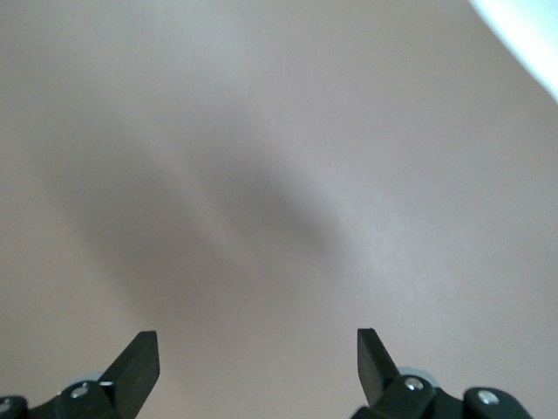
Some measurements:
[request] Check: point 377,15 nearer than 12 inches to camera? Write 1 for yes and 0 for no.
[reply] 0
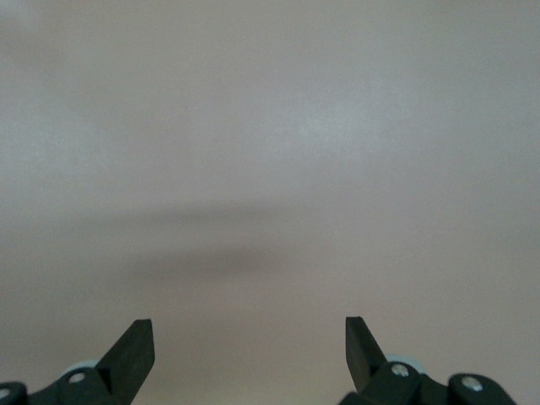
[request] Check: point 120,25 nearer than 40 inches to camera? Write 1 for yes and 0 for no.
[reply] 1
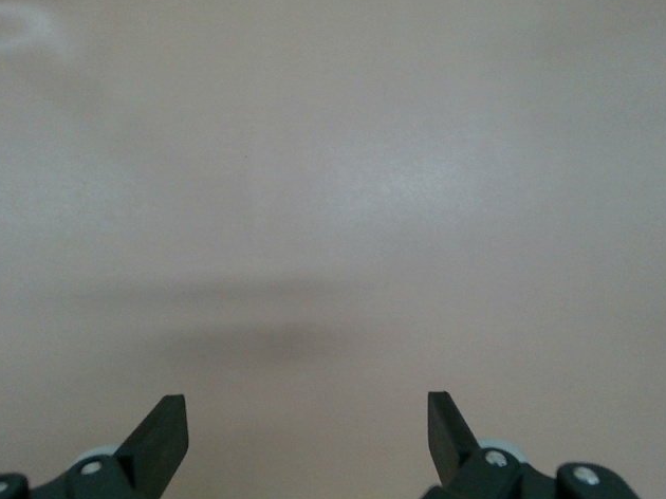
[request] Check: point 378,36 nearer than 50 inches to camera? Write 1 for yes and 0 for no.
[reply] 1
